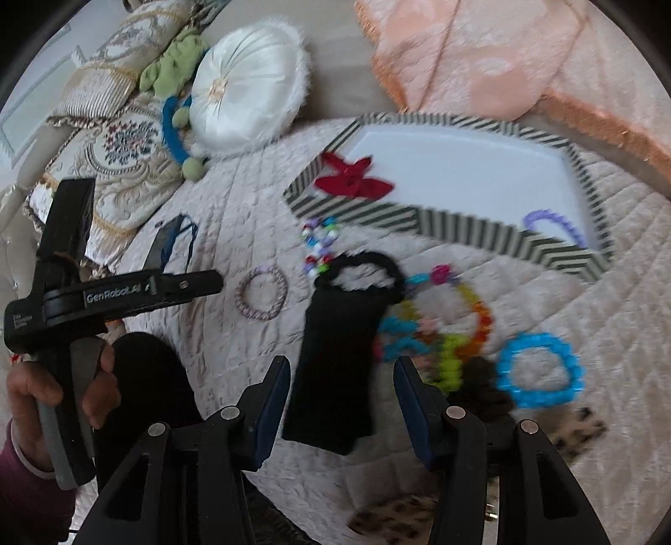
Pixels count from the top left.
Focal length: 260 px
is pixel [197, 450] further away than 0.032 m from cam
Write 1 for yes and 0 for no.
1
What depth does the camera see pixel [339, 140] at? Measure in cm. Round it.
32 cm, roughly.
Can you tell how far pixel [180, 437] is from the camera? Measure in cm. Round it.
7 cm from the camera.
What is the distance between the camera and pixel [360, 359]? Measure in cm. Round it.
Roughly 15 cm from the viewpoint.
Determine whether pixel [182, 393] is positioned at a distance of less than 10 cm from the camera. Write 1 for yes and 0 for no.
0
